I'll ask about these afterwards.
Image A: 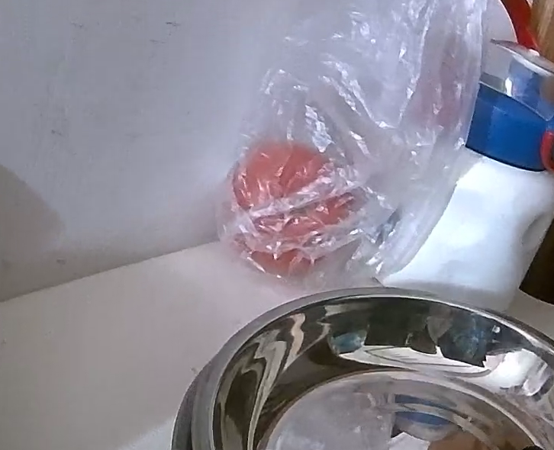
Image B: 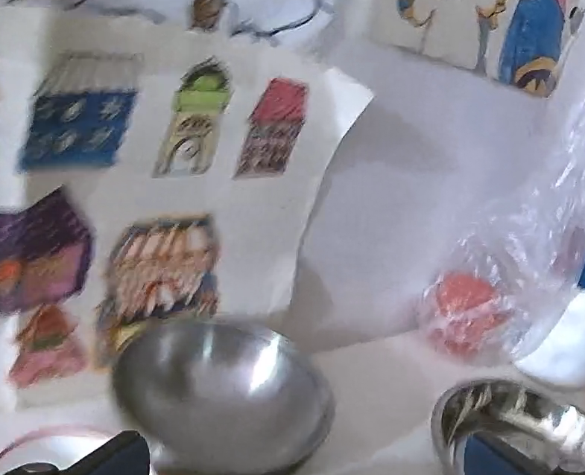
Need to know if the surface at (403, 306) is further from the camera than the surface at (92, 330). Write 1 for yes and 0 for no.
1

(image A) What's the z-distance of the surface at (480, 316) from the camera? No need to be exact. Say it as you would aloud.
Twenty-four centimetres.

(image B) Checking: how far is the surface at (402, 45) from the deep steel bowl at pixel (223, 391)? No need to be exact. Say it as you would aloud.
Twenty-five centimetres.

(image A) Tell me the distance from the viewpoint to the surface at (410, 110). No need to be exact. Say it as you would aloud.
Twenty-five centimetres.

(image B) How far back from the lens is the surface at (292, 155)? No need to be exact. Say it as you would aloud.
Thirty-five centimetres.

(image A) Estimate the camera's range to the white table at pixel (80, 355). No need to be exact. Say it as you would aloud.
Twenty-four centimetres.

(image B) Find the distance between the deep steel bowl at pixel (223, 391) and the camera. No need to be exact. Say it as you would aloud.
Thirty-three centimetres.

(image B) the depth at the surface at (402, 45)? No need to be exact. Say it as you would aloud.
Thirty-six centimetres.

